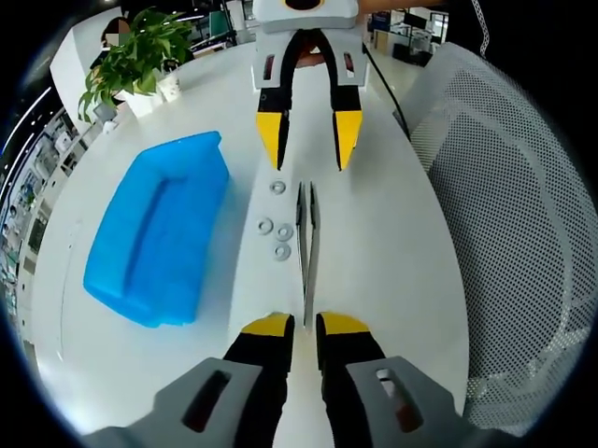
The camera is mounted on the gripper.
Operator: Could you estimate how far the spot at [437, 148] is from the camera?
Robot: The estimated depth of the spot at [437, 148] from the camera is 21.2cm.
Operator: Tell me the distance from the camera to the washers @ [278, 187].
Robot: From where the picture was taken, the washers @ [278, 187] are about 18.3cm away.
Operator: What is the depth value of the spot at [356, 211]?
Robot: The spot at [356, 211] has a depth from the camera of 16.4cm.
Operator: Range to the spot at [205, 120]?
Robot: From the viewpoint of this photo, the spot at [205, 120] is 27.5cm away.
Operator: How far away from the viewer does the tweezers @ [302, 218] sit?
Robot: From where the picture was taken, the tweezers @ [302, 218] are about 16.4cm away.
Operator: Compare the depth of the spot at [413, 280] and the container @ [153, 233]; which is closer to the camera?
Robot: Checking the spot at [413, 280] against the container @ [153, 233], the one with less depth is the spot at [413, 280].
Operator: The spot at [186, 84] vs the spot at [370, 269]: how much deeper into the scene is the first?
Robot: The spot at [186, 84] is more remote from the camera than the spot at [370, 269] by 33.2cm.
